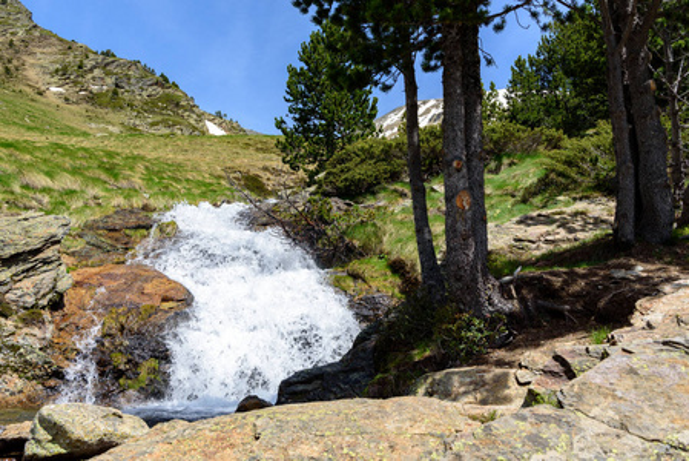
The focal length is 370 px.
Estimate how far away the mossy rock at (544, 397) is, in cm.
327.3
